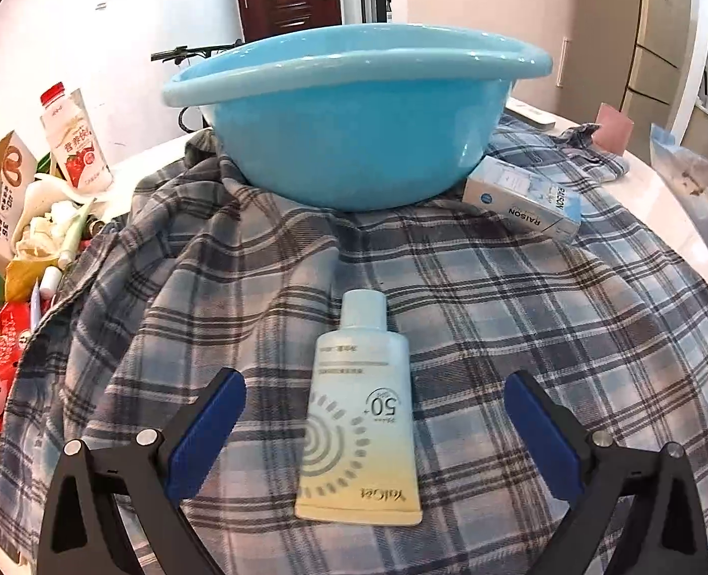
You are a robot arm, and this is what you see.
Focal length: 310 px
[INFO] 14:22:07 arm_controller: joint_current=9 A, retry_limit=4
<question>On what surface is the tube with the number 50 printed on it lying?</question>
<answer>A plaid cloth.</answer>
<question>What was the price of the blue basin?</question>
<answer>The photo cannot show that.</answer>
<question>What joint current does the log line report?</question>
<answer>9 A</answer>
<question>how much further back is the spot at pixel <276, 201> compared to the spot at pixel <375, 542>
In centimeters, please. Answer in JSON.</question>
<answer>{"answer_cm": 9.8}</answer>
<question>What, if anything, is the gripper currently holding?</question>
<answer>The gripper is not holding anything.</answer>
